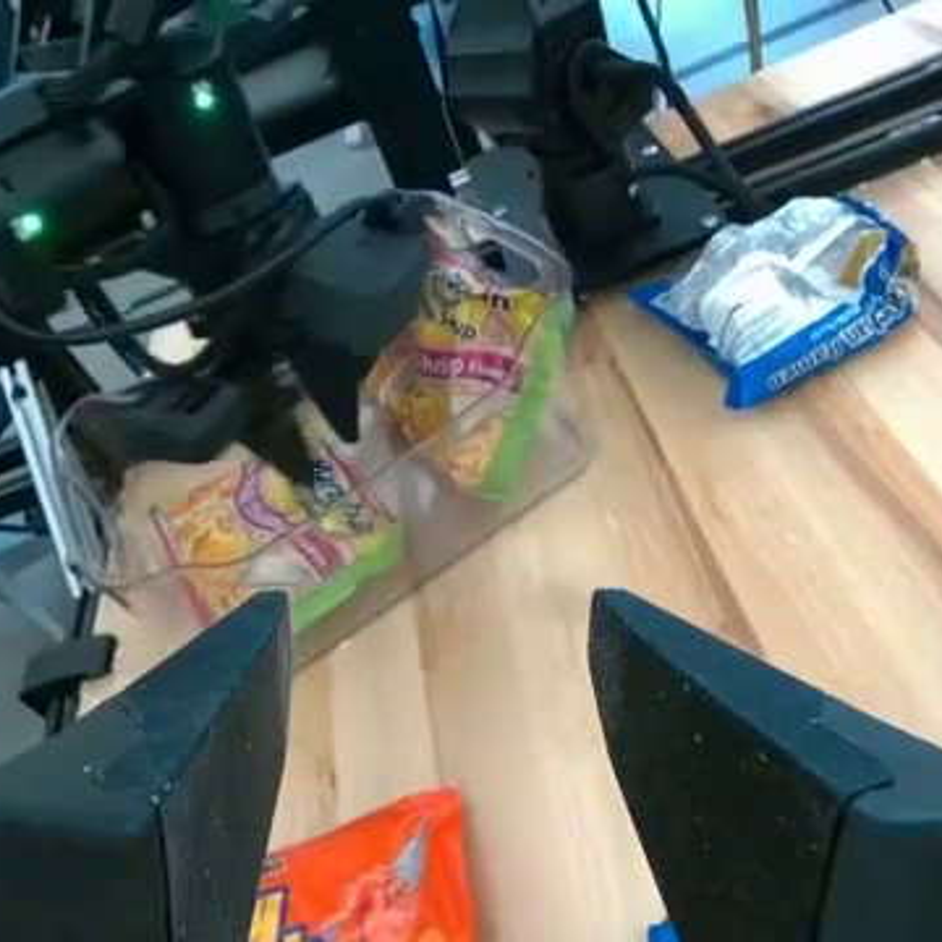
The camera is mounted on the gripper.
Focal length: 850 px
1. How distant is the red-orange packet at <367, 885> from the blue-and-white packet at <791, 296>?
332 millimeters
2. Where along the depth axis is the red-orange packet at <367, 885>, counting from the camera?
301 millimeters
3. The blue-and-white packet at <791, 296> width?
112 millimeters
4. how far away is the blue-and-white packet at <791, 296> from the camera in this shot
411 millimeters
